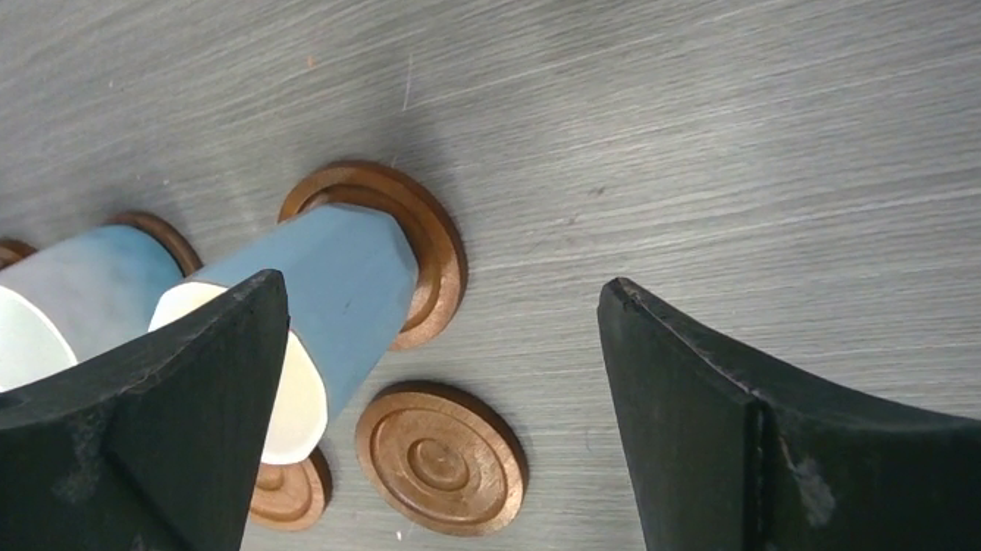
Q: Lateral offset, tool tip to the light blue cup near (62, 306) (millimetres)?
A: Close to 199 mm to the left.
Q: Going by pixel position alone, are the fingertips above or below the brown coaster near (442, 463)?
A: In the photo, the fingertips are above the brown coaster near (442, 463).
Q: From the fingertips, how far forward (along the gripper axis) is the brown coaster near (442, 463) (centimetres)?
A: 4.8 cm along the approach axis.
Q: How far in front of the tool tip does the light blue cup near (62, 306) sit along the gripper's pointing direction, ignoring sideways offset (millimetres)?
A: That'd be 90 mm.
